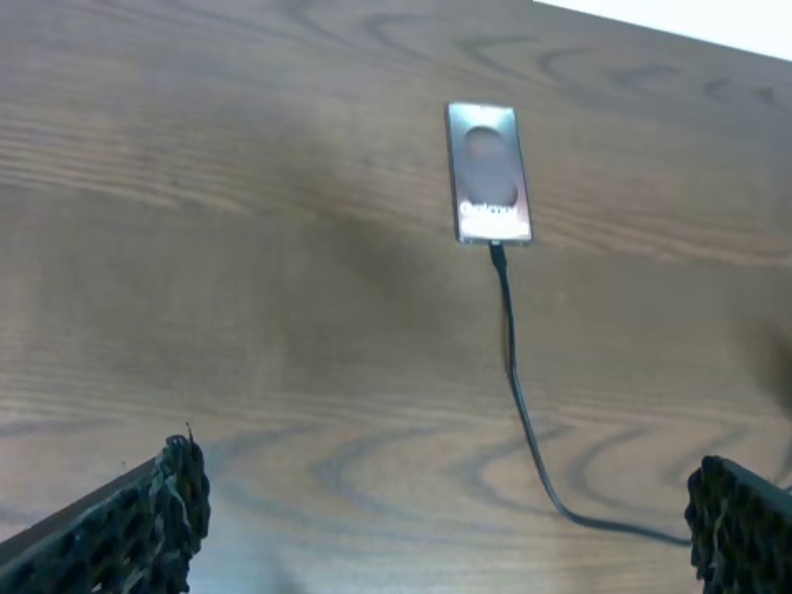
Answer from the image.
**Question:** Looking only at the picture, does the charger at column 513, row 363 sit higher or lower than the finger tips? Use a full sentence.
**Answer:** The charger at column 513, row 363 is higher in the picture.

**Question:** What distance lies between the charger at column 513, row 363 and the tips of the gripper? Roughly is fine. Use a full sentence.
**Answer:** The fingertips are 39 centimetres from the charger at column 513, row 363.

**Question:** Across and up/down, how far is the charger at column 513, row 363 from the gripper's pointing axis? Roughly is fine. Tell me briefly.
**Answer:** It's 5 centimetres to the right and 19 centimetres down.

